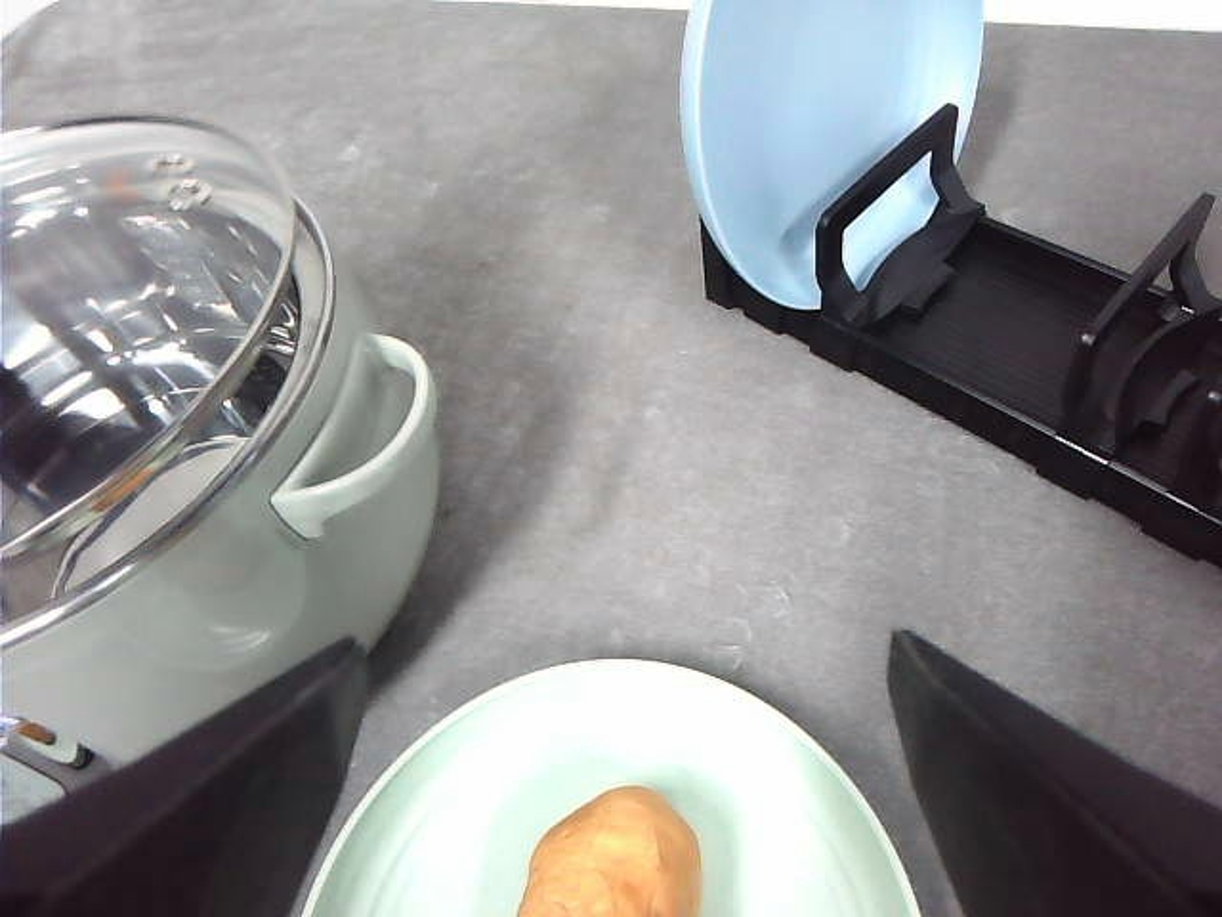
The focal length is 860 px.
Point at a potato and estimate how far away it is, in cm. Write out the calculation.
Position in the image: (621, 858)
Edge pixels: (535, 852), (697, 852)
Size in the image = 697 - 535 = 162 px
Real size ≈ 5.0 cm
Distance = focal length × real size / size in the image = 860 × 5.0 / 162 = 26.5 cm
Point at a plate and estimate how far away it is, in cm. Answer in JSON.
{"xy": [440, 841], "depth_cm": 31.2}
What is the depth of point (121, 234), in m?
0.37
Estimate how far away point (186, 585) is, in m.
0.26
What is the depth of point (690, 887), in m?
0.26
